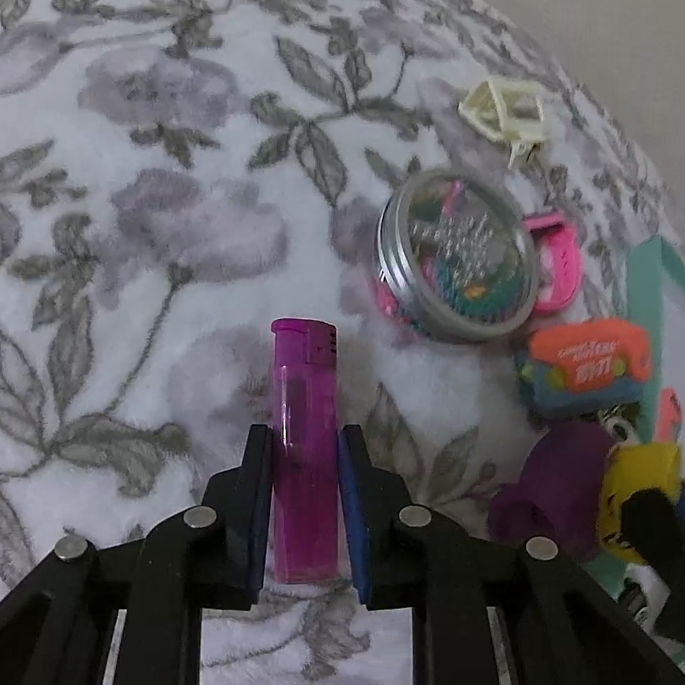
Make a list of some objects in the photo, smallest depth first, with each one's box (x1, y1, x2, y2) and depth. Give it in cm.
1. purple toy: [488, 420, 616, 562]; 10.9 cm
2. round glitter tin: [377, 170, 540, 342]; 14.2 cm
3. orange toy car: [518, 318, 652, 419]; 15.3 cm
4. cream plastic hair clip: [459, 77, 548, 167]; 18.7 cm

